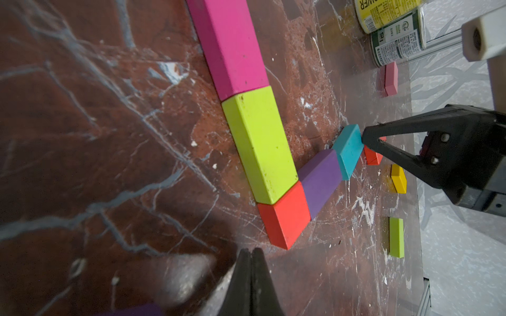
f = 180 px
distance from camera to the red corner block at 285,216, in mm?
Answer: around 107 millimetres
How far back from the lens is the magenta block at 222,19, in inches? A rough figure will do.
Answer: around 3 inches
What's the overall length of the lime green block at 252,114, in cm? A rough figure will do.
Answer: around 6 centimetres
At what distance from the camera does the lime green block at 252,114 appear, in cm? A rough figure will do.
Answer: around 9 centimetres
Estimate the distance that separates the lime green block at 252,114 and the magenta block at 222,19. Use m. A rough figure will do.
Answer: around 0.04 metres
